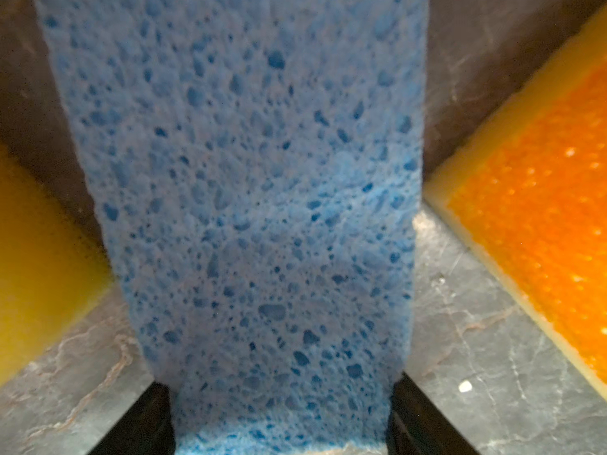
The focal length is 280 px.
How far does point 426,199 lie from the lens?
0.08 meters

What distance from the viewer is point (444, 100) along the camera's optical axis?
0.240ft

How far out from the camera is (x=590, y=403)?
0.11 m

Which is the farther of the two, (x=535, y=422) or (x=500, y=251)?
(x=535, y=422)

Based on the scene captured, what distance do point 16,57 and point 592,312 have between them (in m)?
0.15

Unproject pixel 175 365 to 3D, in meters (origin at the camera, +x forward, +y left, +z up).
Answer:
(0.077, 0.037, -0.036)

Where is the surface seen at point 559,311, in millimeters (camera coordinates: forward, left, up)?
(73, -61, -19)

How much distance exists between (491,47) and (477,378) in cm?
9.8

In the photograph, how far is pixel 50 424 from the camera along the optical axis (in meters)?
0.10

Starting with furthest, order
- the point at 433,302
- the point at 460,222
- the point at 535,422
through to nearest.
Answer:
the point at 535,422 → the point at 433,302 → the point at 460,222

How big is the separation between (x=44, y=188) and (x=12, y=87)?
24 millimetres

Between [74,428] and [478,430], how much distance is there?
0.15 meters

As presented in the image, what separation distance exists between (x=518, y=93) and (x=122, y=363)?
13.8cm

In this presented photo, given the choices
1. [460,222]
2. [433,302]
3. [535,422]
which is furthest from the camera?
[535,422]

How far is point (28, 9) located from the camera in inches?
2.29

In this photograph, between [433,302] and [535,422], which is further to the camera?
[535,422]

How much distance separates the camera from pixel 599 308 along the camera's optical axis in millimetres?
72

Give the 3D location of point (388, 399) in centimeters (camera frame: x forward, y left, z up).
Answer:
(8.7, -2.5, -4.8)

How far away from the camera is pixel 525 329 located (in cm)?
9.9

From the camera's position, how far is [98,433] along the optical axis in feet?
0.33

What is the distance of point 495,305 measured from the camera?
9.5 cm

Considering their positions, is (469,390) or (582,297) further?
(469,390)
